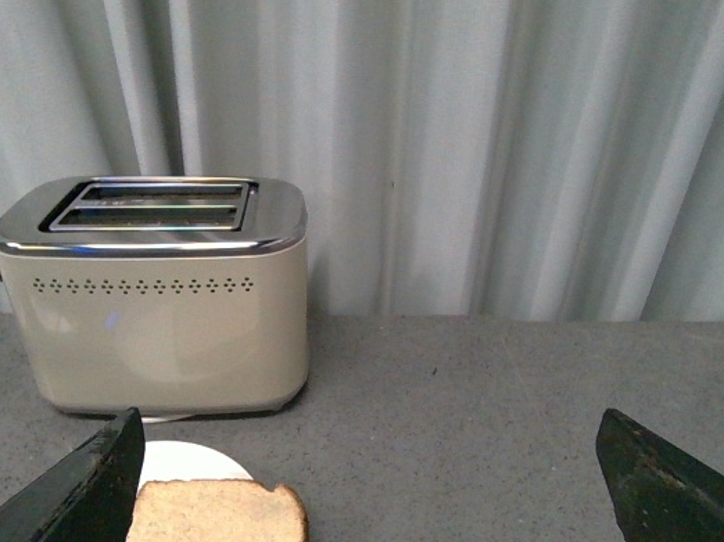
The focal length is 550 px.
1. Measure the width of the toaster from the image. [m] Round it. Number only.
0.24
